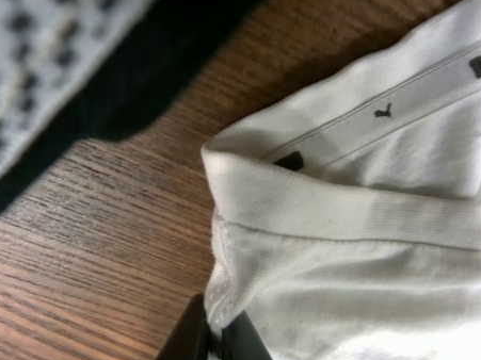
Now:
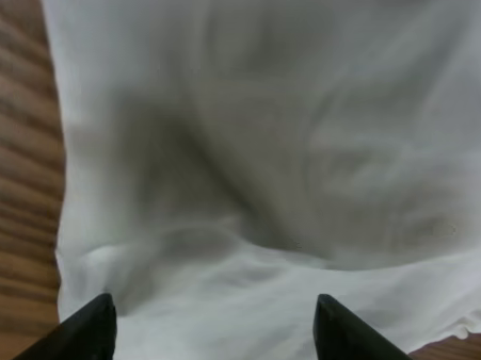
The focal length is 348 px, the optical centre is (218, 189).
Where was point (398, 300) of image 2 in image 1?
out of view
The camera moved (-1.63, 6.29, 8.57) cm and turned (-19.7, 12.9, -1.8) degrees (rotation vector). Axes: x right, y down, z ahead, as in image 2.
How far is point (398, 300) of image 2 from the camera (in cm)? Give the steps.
Match in image 1: out of view, so can't triangulate
Estimated depth ≈ 15.0 cm
